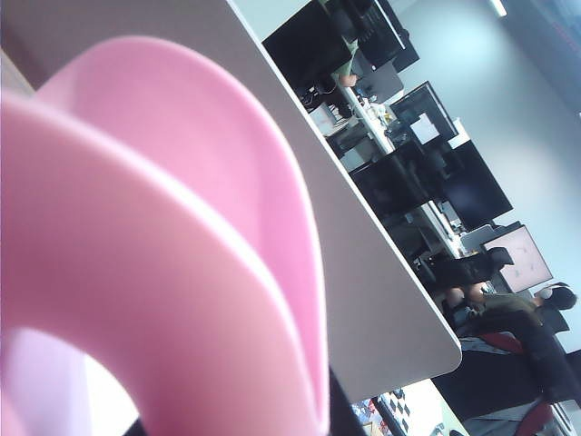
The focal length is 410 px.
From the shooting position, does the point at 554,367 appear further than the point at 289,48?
No

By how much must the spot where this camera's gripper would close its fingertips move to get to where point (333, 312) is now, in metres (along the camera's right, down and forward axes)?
(0.064, 0.102, 0.507)

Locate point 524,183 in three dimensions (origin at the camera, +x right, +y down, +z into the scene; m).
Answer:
(1.919, -0.282, 3.485)

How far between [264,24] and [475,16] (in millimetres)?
2294

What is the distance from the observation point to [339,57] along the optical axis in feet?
7.816

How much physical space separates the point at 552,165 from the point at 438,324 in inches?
137.24

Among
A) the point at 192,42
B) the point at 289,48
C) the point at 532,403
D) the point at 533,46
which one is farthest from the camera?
the point at 533,46

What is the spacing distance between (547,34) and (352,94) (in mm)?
1867

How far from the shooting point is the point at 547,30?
3.290 metres

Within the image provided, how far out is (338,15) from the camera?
231.6 cm

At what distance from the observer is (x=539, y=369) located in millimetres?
1833

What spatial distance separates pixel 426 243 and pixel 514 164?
1379 mm

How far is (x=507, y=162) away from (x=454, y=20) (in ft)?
4.172

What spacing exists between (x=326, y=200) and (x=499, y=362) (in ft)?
5.607

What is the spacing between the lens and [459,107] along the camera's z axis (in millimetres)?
3540

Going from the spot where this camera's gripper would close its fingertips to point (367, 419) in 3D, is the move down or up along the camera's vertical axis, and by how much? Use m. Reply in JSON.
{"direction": "down", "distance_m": 0.375}

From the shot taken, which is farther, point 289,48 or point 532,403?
point 289,48

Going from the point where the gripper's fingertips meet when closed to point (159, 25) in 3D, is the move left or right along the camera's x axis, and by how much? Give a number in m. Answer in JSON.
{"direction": "left", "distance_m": 0.166}

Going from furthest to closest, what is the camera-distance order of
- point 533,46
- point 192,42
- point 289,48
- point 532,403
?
point 533,46, point 289,48, point 532,403, point 192,42

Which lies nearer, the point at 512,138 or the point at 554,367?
the point at 554,367

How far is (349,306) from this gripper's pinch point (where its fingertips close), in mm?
511

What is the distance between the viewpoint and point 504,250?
2.335m

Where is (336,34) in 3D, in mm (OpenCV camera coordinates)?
(227, -1018, 2313)

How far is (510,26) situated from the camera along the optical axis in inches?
132.86

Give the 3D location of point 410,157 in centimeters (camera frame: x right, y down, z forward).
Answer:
(73.4, -37.7, 263.6)

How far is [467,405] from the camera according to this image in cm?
185.5

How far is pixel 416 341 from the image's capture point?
577 millimetres
